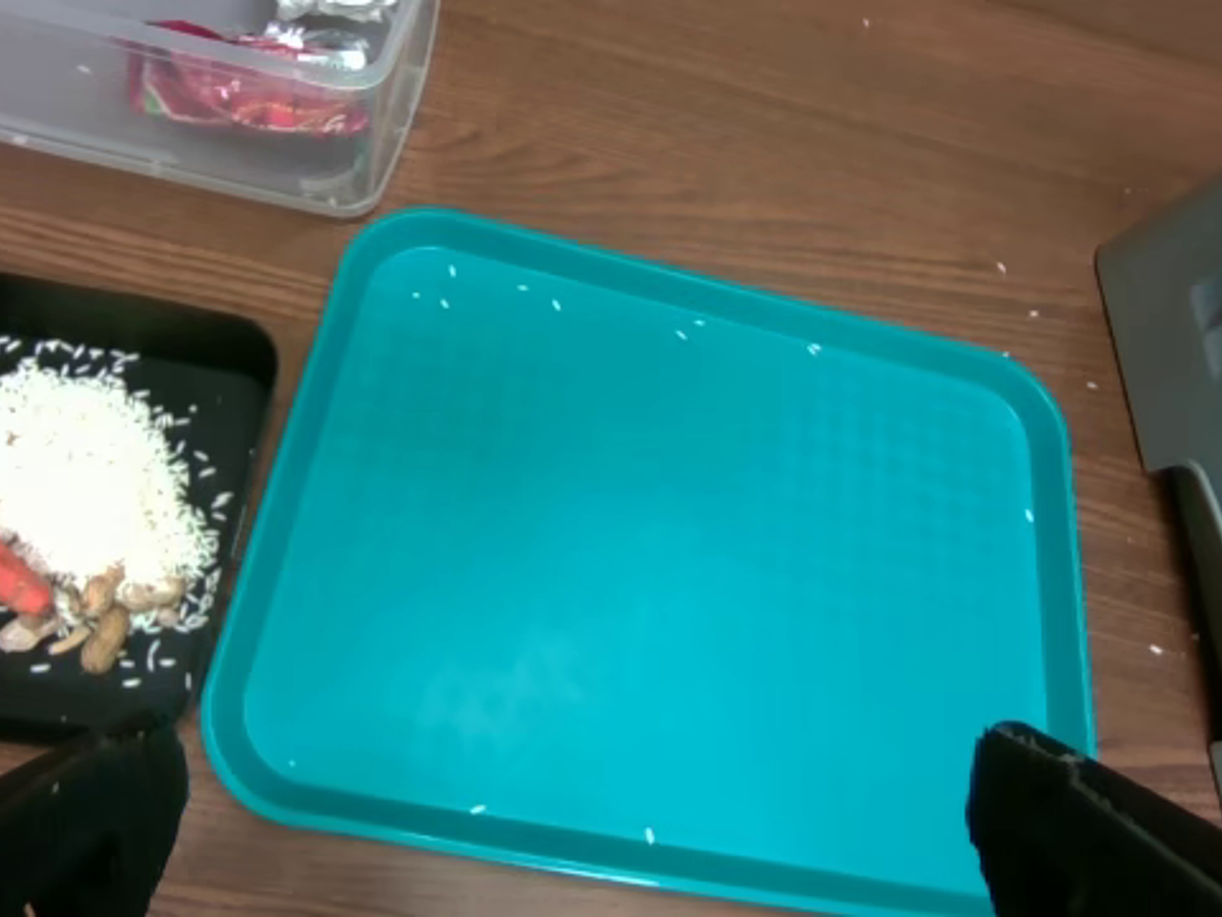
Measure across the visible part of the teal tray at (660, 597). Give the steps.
True size ≈ 40.9 cm
Opposite edges: (268, 491), (1091, 705)
Apparent size = √((1091 - 268)² + (705 - 491)²) = 850 px
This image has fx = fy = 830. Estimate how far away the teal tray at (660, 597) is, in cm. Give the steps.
Depth = focal length · true size / apparent size = 830 · 40.9 / 850 = 39.9 cm
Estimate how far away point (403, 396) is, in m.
0.41
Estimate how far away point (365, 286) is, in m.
0.42
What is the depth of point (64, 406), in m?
0.37
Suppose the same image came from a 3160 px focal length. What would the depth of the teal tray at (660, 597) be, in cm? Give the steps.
Depth = focal length · true size / apparent size = 3160 · 40.9 / 850 = 152.1 cm
